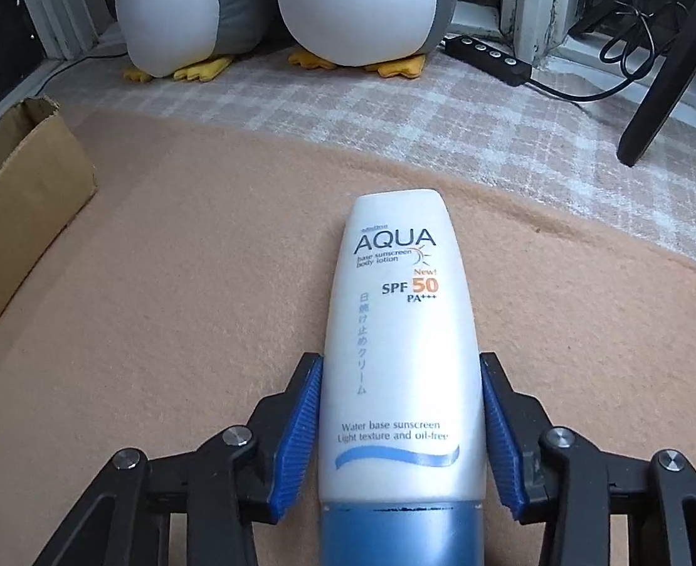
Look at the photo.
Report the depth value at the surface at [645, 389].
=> Approx. 10.6 centimeters.
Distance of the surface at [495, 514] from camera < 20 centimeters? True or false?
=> True.
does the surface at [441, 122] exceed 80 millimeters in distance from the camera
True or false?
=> True.
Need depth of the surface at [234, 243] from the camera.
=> Approx. 17.1 centimeters.
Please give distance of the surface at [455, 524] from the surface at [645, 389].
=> Approx. 8.9 centimeters.
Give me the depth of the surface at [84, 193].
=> Approx. 20.5 centimeters.
